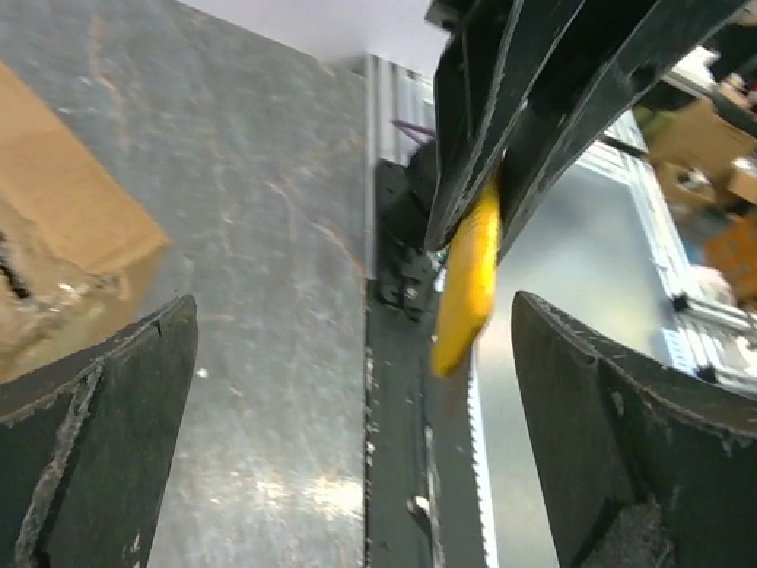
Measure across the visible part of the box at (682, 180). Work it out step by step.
Actual size ≈ 25.3 cm
Endpoints: (674, 164), (698, 212)
Size in pixels = sqrt((698 - 674)^2 + (212 - 164)^2) = 54 px
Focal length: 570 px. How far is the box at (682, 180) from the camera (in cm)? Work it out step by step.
Distance = focal length * actual size / size in pixels = 570 * 25.3 / 54 = 267.1 cm
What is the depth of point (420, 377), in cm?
56.8
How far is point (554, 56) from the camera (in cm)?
19.0
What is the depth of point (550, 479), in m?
0.118
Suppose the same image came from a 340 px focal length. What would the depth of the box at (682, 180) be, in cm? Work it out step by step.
Distance = focal length * actual size / size in pixels = 340 * 25.3 / 54 = 159.3 cm
